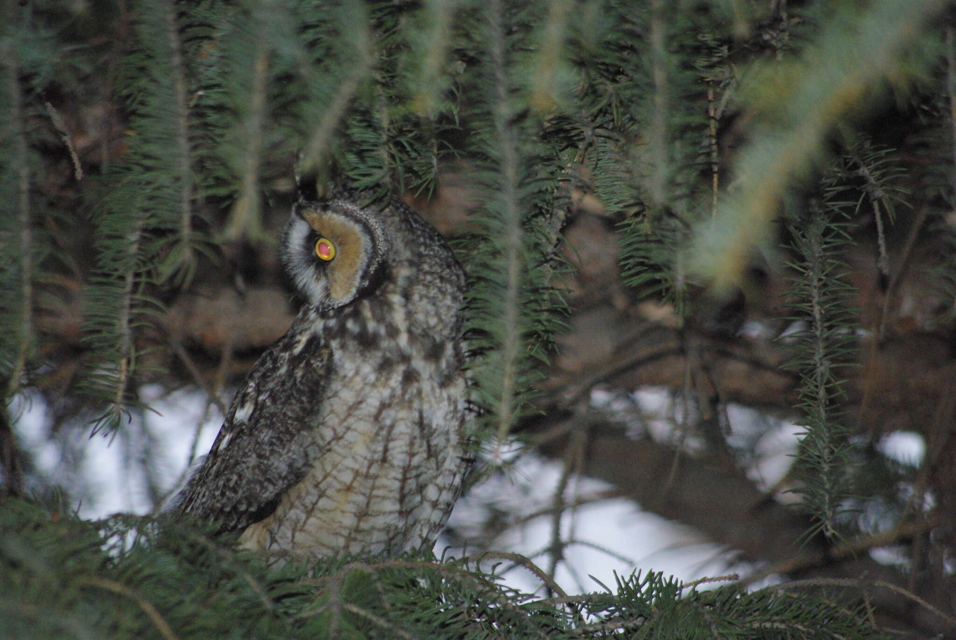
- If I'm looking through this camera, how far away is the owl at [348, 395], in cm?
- It's about 69.2 cm away.
